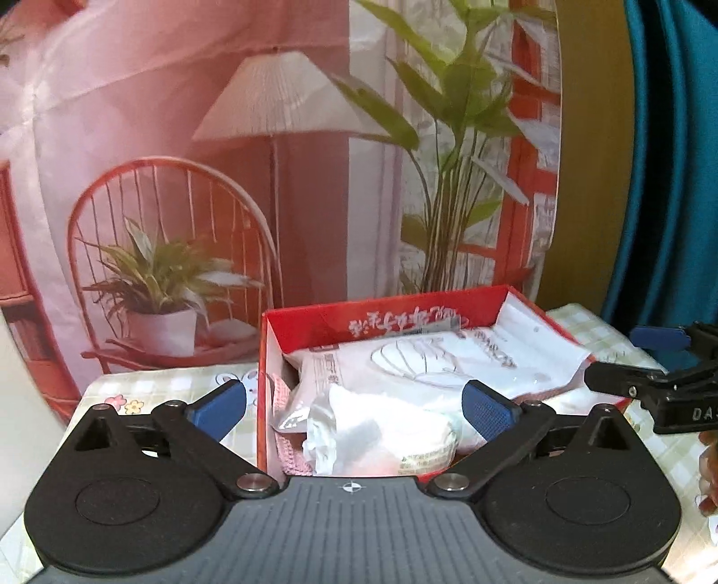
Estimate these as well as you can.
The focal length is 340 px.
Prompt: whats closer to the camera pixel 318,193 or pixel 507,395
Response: Pixel 507,395

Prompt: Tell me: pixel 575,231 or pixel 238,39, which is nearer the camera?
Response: Pixel 238,39

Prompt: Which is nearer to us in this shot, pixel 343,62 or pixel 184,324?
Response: Pixel 343,62

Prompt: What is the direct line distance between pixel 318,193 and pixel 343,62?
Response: 0.195 m

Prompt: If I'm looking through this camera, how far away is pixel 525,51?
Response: 0.382 m

